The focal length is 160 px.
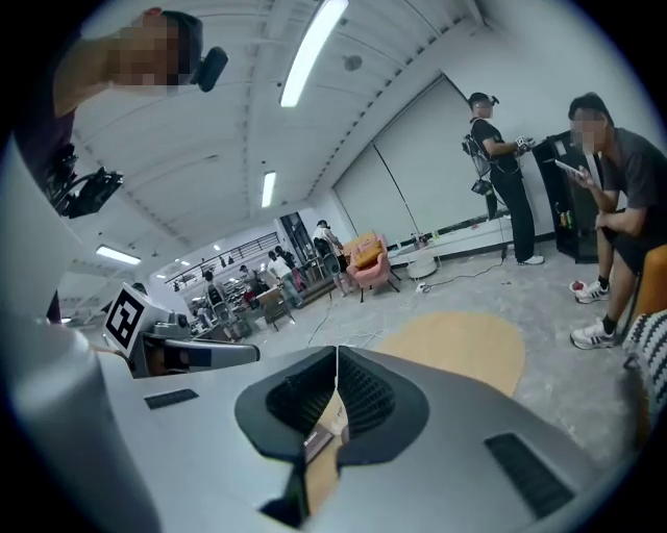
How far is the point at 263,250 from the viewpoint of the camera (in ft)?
16.164

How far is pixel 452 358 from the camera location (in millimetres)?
396

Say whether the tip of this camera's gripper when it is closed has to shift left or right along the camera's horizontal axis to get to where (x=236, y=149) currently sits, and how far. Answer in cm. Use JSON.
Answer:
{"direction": "left", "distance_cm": 164.2}

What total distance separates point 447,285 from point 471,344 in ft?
5.397

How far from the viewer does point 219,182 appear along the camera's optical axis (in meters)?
2.429

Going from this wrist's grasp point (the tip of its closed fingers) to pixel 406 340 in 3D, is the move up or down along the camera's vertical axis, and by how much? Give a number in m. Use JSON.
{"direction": "down", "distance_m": 0.243}

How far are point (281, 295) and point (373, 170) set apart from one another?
12.840 feet

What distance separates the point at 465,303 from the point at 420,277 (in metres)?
1.148

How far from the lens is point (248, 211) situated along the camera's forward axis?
419.4cm

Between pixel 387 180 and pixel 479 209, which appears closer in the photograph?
pixel 479 209

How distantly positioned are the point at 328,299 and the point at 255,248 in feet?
9.955

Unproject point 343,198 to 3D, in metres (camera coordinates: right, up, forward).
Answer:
(0.181, 2.126, 4.399)

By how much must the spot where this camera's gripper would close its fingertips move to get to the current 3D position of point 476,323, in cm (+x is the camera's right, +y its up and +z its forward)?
(53.2, -14.6, 35.5)

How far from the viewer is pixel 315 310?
3550 mm

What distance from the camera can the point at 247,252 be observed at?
15.714ft

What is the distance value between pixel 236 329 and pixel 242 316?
1.719 feet

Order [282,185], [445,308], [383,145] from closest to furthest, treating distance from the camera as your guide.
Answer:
[445,308]
[383,145]
[282,185]

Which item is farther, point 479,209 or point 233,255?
point 233,255

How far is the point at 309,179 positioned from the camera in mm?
4143

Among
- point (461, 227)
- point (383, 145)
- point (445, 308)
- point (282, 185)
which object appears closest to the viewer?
point (445, 308)

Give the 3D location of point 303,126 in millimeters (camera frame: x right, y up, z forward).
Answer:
(-580, 2501, 2141)

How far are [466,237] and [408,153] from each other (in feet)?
6.089

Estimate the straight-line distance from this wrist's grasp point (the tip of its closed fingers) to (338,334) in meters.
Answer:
2.036

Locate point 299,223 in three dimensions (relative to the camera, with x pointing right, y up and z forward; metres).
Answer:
(-1.310, 1.642, 5.284)

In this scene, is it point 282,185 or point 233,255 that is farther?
point 233,255

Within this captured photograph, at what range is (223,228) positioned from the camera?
413.1cm

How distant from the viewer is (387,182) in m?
3.092
